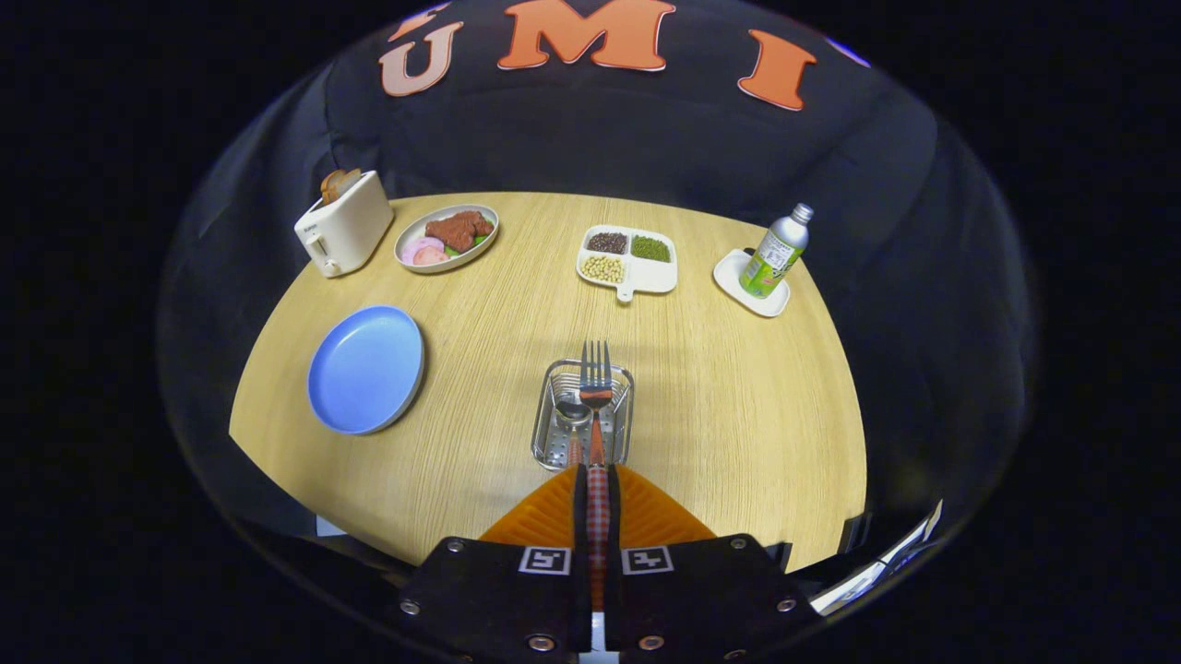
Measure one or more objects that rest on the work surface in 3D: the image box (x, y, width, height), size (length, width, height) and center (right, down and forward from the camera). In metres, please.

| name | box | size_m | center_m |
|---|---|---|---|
| plate of food | [576, 225, 101, 77] | [0.172, 0.149, 0.017] | [0.056, -0.125, 0.444] |

